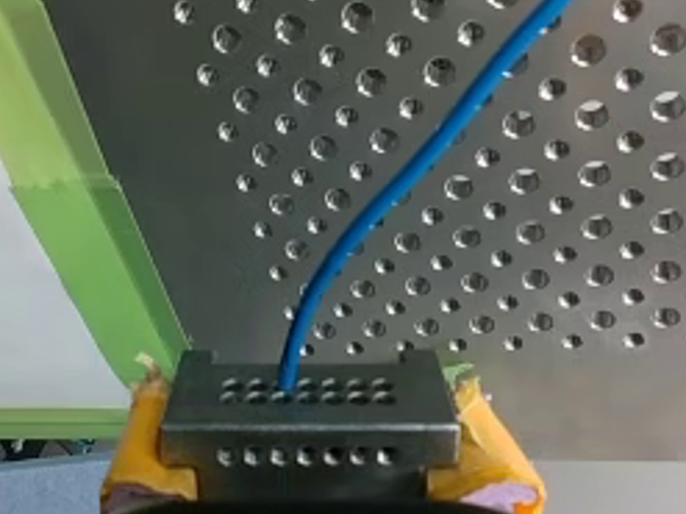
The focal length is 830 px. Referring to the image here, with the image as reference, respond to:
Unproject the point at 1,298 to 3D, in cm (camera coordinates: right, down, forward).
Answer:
(-14.8, 1.8, 35.5)

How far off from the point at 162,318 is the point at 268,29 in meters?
0.140

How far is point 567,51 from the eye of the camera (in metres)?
0.241

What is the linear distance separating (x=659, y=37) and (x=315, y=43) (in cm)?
9.5

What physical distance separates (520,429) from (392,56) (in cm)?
17.2

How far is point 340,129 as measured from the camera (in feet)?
0.880

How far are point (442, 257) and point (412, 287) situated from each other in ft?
0.058

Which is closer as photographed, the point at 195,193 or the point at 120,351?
the point at 195,193

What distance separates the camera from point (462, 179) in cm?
27.5

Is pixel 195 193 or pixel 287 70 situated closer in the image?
pixel 287 70

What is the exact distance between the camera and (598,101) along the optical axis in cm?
25.0

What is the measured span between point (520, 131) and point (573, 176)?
0.022 metres

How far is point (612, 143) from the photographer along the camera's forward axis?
256 millimetres

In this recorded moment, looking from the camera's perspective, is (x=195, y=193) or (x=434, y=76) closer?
(x=434, y=76)

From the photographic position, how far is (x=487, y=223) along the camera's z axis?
11.12 inches

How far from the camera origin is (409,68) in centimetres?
25.2

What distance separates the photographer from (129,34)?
0.851 feet

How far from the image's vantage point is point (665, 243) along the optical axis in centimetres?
27.6

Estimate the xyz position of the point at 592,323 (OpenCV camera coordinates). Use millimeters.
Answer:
(89, 24, 303)

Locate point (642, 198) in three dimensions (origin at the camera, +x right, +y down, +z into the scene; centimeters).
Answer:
(9.3, -1.8, 26.8)

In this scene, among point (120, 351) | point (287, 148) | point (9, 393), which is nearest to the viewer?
point (287, 148)

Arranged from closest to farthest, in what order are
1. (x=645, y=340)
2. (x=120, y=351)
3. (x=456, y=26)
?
(x=456, y=26)
(x=645, y=340)
(x=120, y=351)

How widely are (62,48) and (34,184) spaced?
0.061 m
